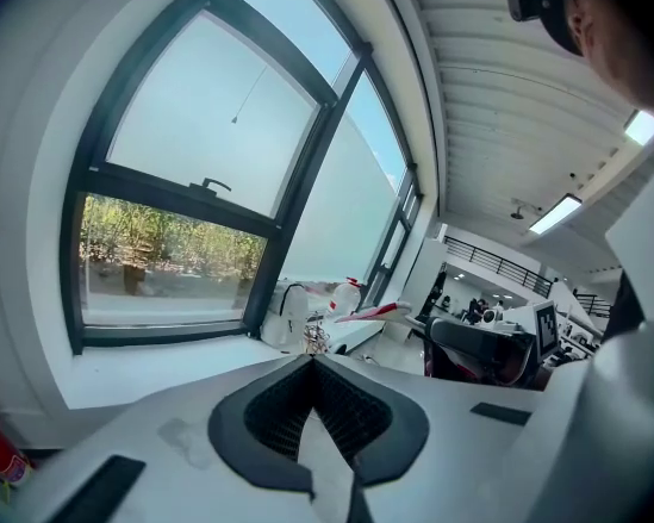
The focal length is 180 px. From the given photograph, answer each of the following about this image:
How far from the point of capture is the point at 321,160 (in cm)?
95.5

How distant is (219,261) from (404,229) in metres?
2.927

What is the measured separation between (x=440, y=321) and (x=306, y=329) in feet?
4.302

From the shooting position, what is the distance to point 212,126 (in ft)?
1.830

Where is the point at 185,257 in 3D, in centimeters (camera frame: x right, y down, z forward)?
(-65.7, -2.1, 69.4)

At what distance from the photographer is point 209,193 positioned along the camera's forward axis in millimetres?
630

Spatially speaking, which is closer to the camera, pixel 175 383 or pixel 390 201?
pixel 175 383

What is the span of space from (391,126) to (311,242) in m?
1.587

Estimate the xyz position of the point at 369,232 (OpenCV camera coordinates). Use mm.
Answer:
(499, -332, 2074)

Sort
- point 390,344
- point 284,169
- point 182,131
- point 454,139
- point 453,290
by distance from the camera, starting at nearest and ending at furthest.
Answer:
point 182,131, point 284,169, point 454,139, point 390,344, point 453,290

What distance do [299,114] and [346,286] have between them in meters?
1.409

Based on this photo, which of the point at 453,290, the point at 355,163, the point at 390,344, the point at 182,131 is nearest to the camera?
the point at 182,131

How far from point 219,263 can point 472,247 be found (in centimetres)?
527.3

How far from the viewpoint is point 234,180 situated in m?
0.727

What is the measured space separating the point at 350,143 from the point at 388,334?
286.6 cm

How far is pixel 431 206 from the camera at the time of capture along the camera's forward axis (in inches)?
121.19

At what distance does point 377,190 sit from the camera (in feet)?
6.123

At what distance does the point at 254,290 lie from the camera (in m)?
1.029

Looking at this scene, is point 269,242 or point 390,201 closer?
point 269,242

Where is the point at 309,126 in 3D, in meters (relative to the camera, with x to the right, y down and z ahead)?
(-0.086, -0.766, 0.890)

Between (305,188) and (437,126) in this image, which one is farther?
(437,126)

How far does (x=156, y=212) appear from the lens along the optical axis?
527mm

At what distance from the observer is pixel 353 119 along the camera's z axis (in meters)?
1.199
